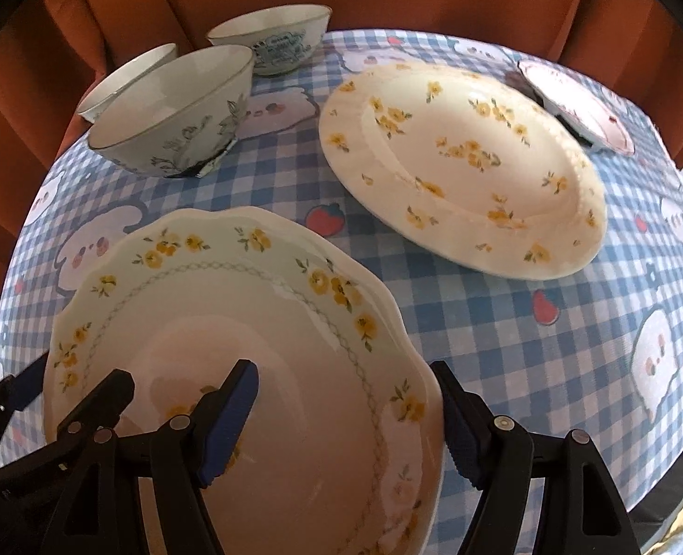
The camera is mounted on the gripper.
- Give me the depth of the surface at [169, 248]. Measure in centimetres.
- 12.9 cm
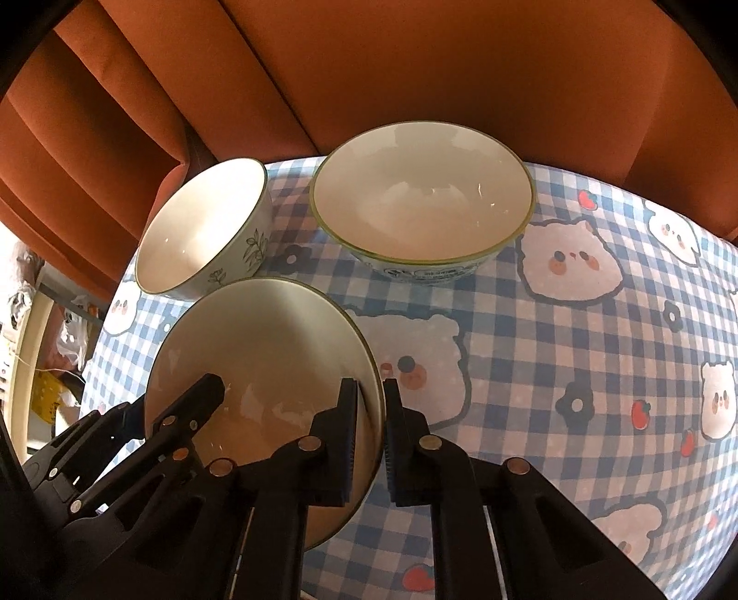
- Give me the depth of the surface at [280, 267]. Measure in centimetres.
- 21.9 cm
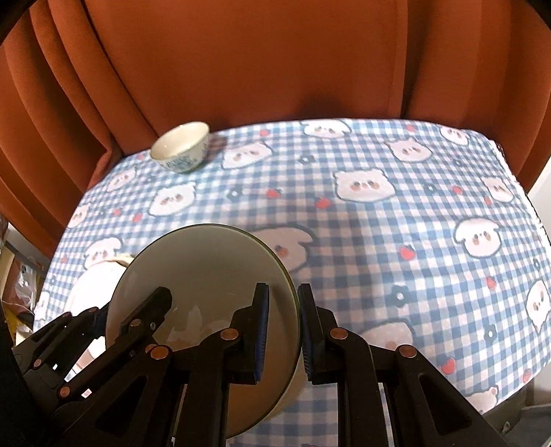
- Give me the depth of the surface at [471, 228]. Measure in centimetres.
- 26.1 cm
